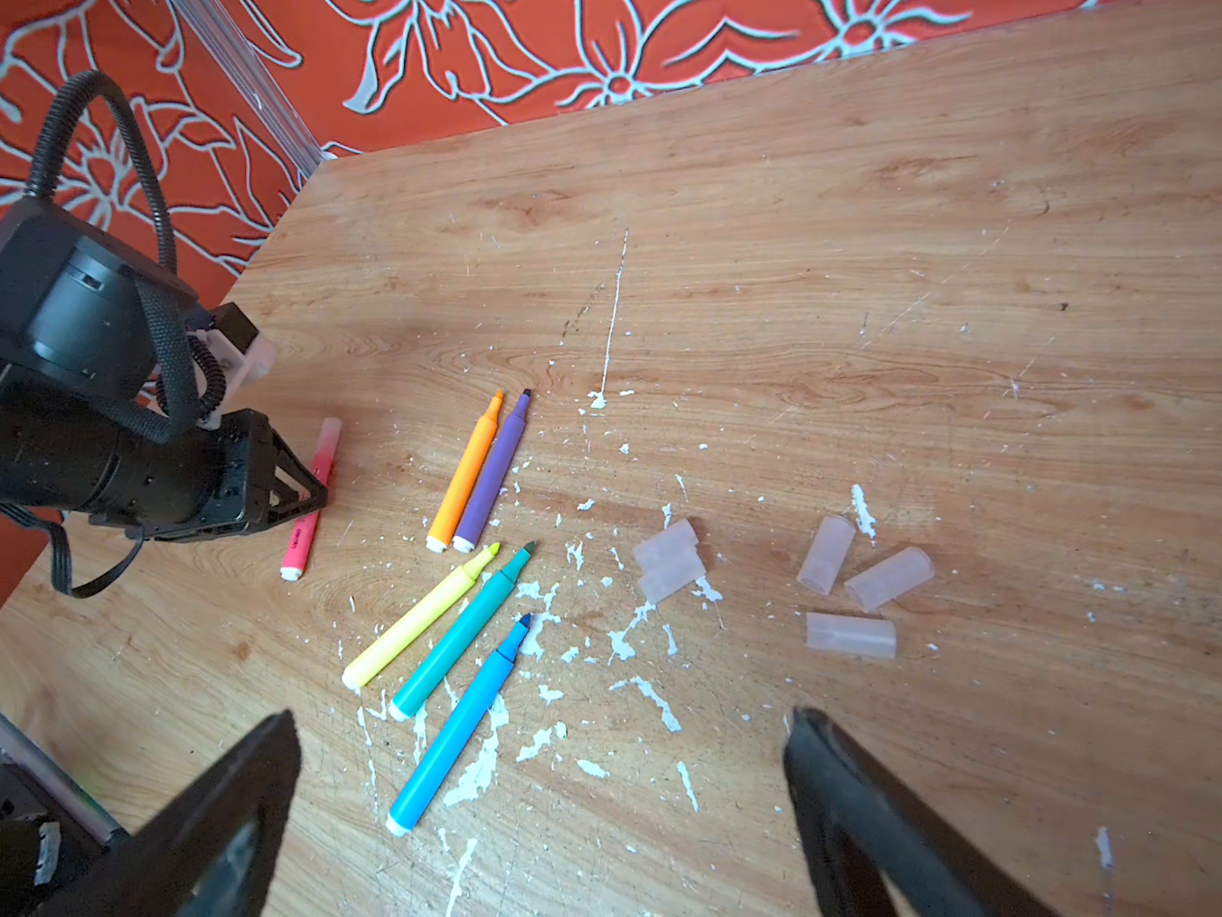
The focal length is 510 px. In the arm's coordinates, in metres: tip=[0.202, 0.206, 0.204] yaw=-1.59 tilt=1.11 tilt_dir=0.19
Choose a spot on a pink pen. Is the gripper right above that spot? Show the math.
Pink pen: pixel (303, 533)
Where the gripper would land: (704, 795)
Offset right in the image ≈ -0.274 m
Offset up in the image ≈ 0.163 m
Image right, in the arm's axes = (cos(yaw), sin(yaw)) = (cos(-1.59), sin(-1.59)) = (-0.019, -1.000)
Image up, in the arm's axes = (-sin(yaw), cos(yaw)) = (1.000, -0.019)
Move = offset right × image right + offset up × image up = -0.274 × (-0.019, -1.000) + 0.163 × (1.000, -0.019) = (0.168, 0.271) m
Goal = tip + move = (0.202, 0.206) + (0.168, 0.271) = (0.370, 0.477) m
Length of the move = √(0.168² + 0.271²) = 0.319 m
Lined up (within 0.02 m)? 0.319 ≥ 0.02, so no
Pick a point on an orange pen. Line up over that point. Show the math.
Orange pen: pixel (481, 437)
Where the gripper would land: (704, 795)
Offset right in the image ≈ -0.124 m
Offset up in the image ≈ 0.211 m
Image right, in the arm's axes = (cos(yaw), sin(yaw)) = (cos(-1.59), sin(-1.59)) = (-0.019, -1.000)
Image up, in the arm's axes = (-sin(yaw), cos(yaw)) = (1.000, -0.019)
Move = offset right × image right + offset up × image up = -0.124 × (-0.019, -1.000) + 0.211 × (1.000, -0.019) = (0.213, 0.120) m
Goal = tip + move = (0.202, 0.206) + (0.213, 0.120) = (0.415, 0.326) m
Length of the move = √(0.213² + 0.120²) = 0.244 m
Already lined up (within 0.02 m)? 0.244 ≥ 0.02, so no
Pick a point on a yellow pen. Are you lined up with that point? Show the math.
Yellow pen: pixel (400, 635)
Where the gripper would land: (704, 795)
Offset right in the image ≈ -0.172 m
Offset up in the image ≈ 0.082 m
Image right, in the arm's axes = (cos(yaw), sin(yaw)) = (cos(-1.59), sin(-1.59)) = (-0.019, -1.000)
Image up, in the arm's axes = (-sin(yaw), cos(yaw)) = (1.000, -0.019)
Move = offset right × image right + offset up × image up = -0.172 × (-0.019, -1.000) + 0.082 × (1.000, -0.019) = (0.085, 0.170) m
Goal = tip + move = (0.202, 0.206) + (0.085, 0.170) = (0.287, 0.376) m
Length of the move = √(0.085² + 0.170²) = 0.190 m
Lined up (within 0.02 m)? 0.190 ≥ 0.02, so no
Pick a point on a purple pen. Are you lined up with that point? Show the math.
Purple pen: pixel (486, 488)
Where the gripper would land: (704, 795)
Offset right in the image ≈ -0.118 m
Offset up in the image ≈ 0.170 m
Image right, in the arm's axes = (cos(yaw), sin(yaw)) = (cos(-1.59), sin(-1.59)) = (-0.019, -1.000)
Image up, in the arm's axes = (-sin(yaw), cos(yaw)) = (1.000, -0.019)
Move = offset right × image right + offset up × image up = -0.118 × (-0.019, -1.000) + 0.170 × (1.000, -0.019) = (0.172, 0.115) m
Goal = tip + move = (0.202, 0.206) + (0.172, 0.115) = (0.374, 0.321) m
Length of the move = √(0.172² + 0.115²) = 0.207 m
Lined up (within 0.02 m)? 0.207 ≥ 0.02, so no
